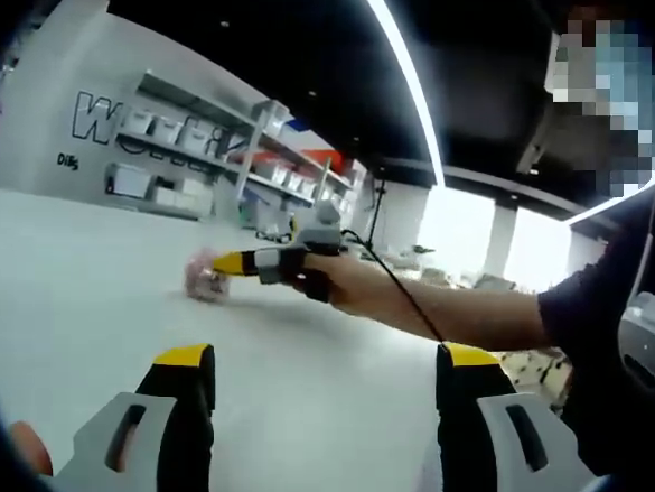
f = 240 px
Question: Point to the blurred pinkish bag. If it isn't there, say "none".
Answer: (203, 278)

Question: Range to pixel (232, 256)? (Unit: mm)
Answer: 314

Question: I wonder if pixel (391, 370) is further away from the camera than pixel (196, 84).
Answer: no

